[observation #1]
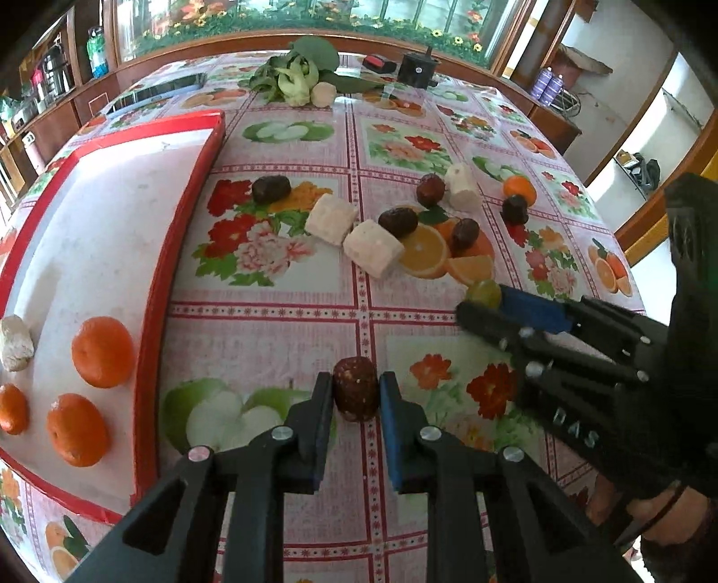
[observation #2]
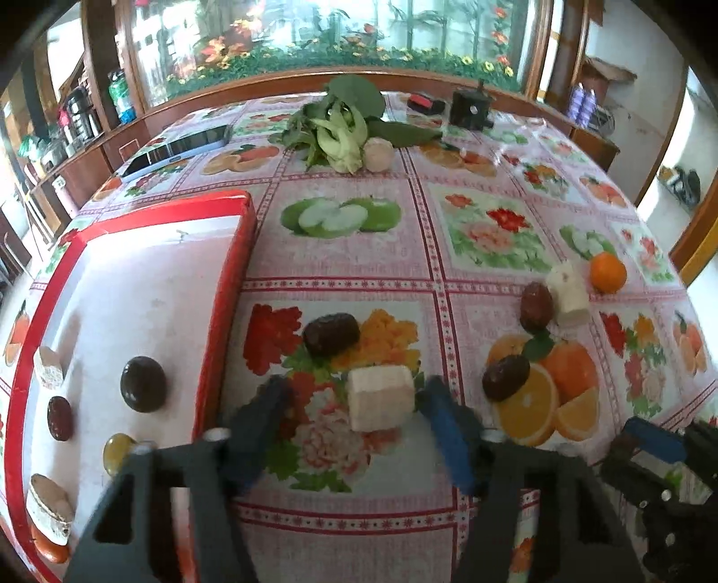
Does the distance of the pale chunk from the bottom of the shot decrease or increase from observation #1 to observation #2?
Decrease
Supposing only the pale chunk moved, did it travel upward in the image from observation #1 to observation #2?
No
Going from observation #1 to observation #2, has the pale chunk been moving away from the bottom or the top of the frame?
The top
